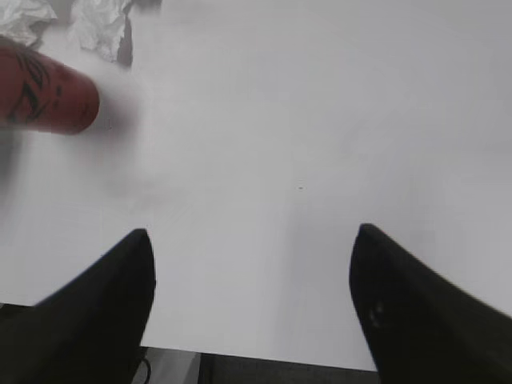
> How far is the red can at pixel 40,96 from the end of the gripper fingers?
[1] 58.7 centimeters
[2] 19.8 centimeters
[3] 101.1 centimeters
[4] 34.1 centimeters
2
